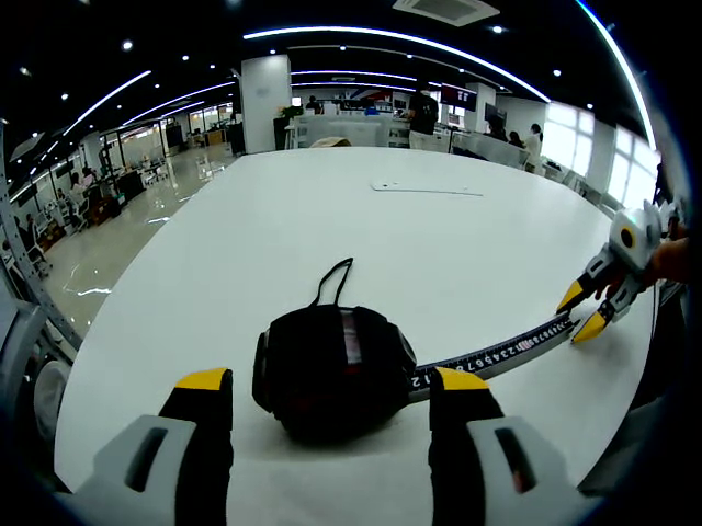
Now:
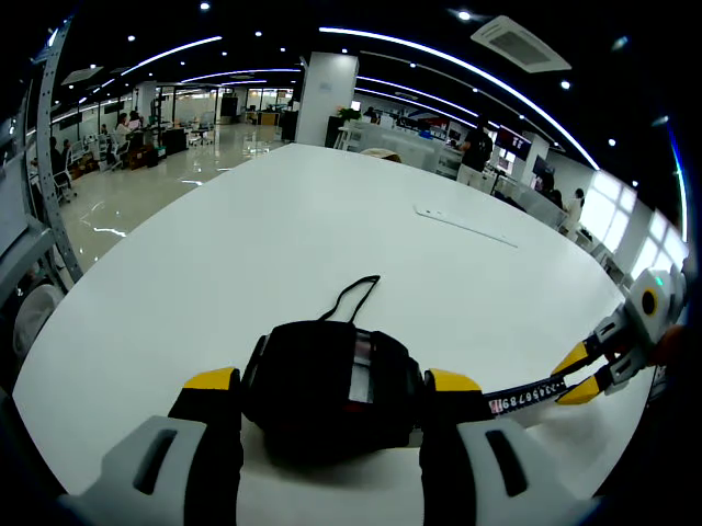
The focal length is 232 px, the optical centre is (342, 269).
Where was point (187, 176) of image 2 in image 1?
[152, 216]
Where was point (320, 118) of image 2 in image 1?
[265, 123]
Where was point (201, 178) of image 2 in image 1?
[166, 213]
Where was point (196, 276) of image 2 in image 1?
[187, 304]
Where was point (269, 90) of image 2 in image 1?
[209, 109]
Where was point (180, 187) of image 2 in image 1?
[149, 228]
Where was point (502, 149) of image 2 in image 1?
[450, 106]
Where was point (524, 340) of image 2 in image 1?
[508, 279]
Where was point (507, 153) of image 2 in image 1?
[455, 109]
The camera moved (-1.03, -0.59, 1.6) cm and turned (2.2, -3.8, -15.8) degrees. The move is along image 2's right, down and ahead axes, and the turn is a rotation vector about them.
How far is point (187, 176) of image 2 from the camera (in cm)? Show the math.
Same point in image 1: (152, 216)
Lens distortion: too large to triangulate
Depth ≈ 248.1 cm
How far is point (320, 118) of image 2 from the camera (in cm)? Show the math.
Same point in image 1: (265, 123)
Lens distortion: too large to triangulate
Depth ≈ 456.9 cm
